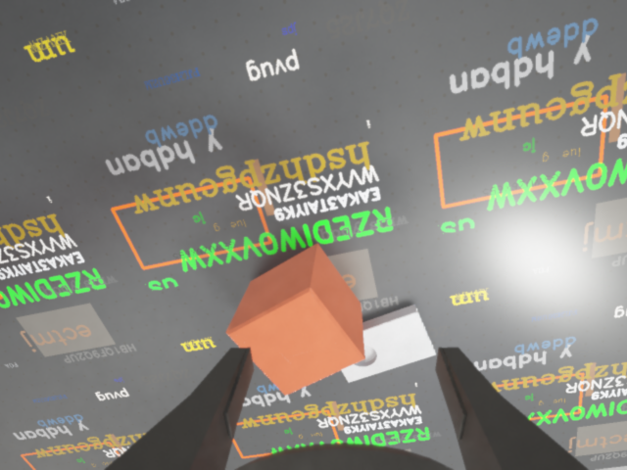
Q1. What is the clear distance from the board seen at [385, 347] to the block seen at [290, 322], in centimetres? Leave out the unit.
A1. 1.1

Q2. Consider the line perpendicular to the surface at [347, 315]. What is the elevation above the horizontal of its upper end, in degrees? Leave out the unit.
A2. 0

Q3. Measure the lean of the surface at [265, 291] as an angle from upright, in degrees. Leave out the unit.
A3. 0

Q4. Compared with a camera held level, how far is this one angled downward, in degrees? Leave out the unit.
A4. 66

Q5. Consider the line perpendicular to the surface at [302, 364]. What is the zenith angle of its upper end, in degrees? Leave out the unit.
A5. 0

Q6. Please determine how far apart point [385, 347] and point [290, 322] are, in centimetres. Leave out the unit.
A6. 9.0

